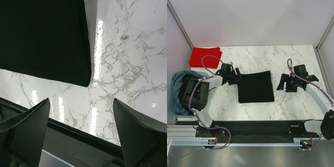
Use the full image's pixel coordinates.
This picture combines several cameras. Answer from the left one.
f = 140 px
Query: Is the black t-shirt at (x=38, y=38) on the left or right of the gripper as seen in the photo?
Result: left
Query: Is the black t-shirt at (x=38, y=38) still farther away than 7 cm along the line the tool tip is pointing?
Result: yes
